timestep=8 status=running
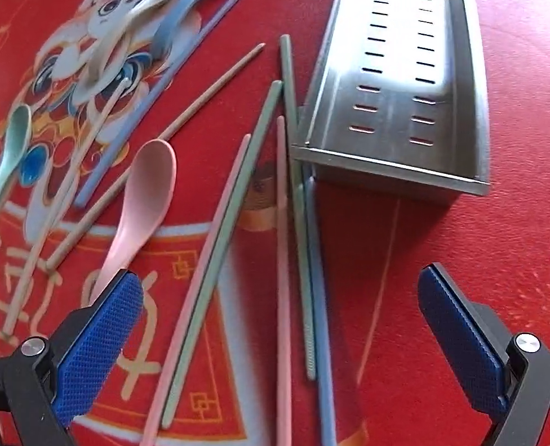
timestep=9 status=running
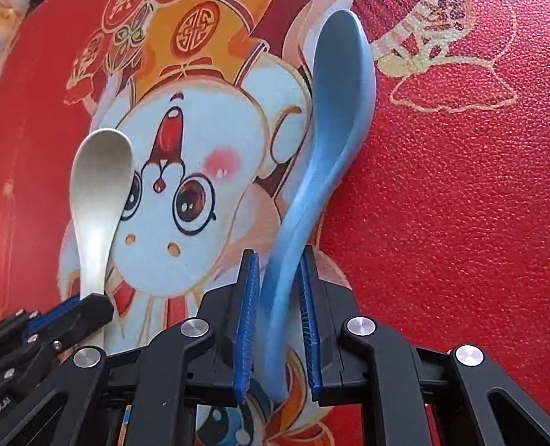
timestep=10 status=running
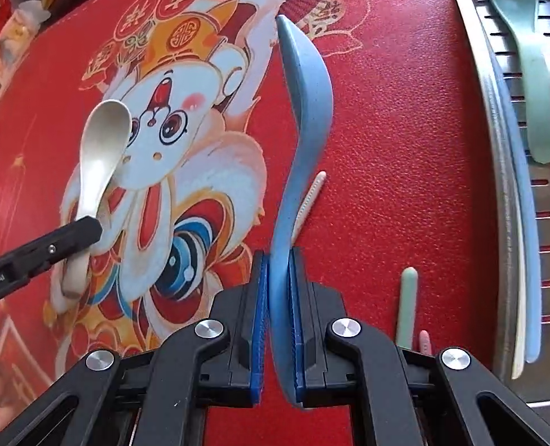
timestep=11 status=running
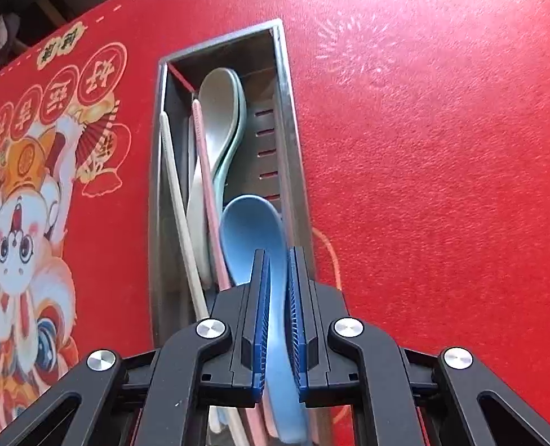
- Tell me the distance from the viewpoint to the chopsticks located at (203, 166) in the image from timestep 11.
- Depth: 21.6 cm.
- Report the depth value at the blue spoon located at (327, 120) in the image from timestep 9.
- Roughly 12.0 cm from the viewpoint.
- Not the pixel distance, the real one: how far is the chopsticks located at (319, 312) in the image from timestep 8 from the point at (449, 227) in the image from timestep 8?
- Estimated: 8.5 cm.
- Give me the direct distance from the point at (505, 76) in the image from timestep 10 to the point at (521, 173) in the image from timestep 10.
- Around 6.0 cm, point to point.
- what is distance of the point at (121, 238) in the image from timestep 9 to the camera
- The camera is 18.7 cm from the point at (121, 238) in the image from timestep 9.
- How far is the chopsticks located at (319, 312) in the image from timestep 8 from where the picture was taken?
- Maybe 17.3 cm.
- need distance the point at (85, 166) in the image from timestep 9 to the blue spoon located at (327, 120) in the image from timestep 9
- That's roughly 14.6 cm.
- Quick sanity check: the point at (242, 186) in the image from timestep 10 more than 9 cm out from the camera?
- Yes.
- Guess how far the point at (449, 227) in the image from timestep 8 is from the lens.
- It's about 17.7 cm away.
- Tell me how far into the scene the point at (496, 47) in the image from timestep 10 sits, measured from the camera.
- Depth: 15.2 cm.
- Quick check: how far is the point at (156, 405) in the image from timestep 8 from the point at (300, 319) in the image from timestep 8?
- They're about 9.6 cm apart.
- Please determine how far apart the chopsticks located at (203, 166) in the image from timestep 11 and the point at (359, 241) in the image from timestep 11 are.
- The distance is about 10.7 cm.
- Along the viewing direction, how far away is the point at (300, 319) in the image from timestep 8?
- Depth: 17.7 cm.
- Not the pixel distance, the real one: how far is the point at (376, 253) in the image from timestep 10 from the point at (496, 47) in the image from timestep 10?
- My estimate is 13.8 cm.
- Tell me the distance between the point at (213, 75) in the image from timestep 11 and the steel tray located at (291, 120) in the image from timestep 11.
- About 8.1 cm apart.
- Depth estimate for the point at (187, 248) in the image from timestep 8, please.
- Close to 19.9 cm.
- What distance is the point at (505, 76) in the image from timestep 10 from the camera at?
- That's 14.7 cm.
